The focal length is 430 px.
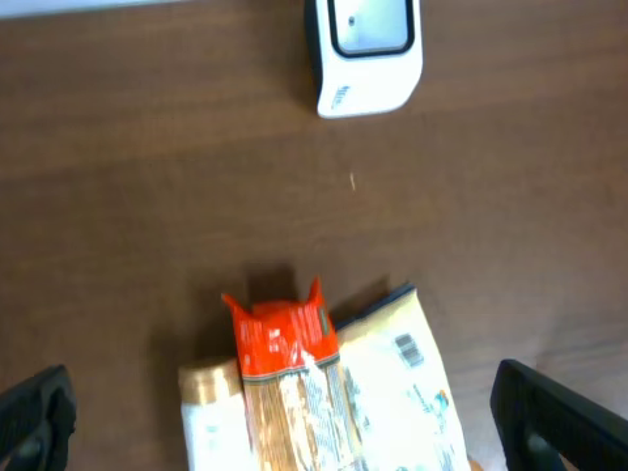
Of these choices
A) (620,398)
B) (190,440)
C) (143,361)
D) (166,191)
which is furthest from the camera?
(620,398)

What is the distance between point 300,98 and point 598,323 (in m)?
0.365

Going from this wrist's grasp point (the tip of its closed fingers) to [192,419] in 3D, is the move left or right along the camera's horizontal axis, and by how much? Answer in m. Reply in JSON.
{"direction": "left", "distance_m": 0.085}

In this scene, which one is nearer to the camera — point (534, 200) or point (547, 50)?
point (534, 200)

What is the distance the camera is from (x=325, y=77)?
353 mm

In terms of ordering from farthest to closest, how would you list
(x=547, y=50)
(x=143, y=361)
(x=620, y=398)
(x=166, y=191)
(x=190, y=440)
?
(x=547, y=50)
(x=620, y=398)
(x=166, y=191)
(x=143, y=361)
(x=190, y=440)

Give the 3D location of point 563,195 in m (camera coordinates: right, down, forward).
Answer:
(0.253, -0.041, 0.447)

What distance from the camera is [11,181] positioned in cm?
34.8

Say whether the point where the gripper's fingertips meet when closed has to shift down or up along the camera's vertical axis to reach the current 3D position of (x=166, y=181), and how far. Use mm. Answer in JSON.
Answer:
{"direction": "up", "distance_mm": 83}

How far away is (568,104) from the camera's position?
0.465m

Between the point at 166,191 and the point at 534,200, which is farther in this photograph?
the point at 534,200

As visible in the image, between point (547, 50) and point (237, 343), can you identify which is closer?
point (237, 343)

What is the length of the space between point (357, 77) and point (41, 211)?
29.3 centimetres

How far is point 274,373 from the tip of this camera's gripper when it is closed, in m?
0.239

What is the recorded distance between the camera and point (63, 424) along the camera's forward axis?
8.8cm

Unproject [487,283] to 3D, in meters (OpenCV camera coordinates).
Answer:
(0.165, 0.046, 0.416)

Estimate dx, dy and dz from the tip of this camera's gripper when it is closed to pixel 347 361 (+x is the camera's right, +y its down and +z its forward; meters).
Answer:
(0.034, 0.070, 0.258)

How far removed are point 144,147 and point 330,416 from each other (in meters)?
0.280

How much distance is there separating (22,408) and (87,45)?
15.80 inches

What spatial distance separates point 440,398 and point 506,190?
0.716 feet

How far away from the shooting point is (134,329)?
34.9cm

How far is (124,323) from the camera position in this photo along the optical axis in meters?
0.348

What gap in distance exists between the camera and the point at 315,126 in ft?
1.339

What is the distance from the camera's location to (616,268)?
17.51 inches

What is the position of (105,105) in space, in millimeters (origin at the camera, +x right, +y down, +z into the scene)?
(-190, -119, 374)

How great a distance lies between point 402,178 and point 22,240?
345 millimetres

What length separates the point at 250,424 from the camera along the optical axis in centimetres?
32.1
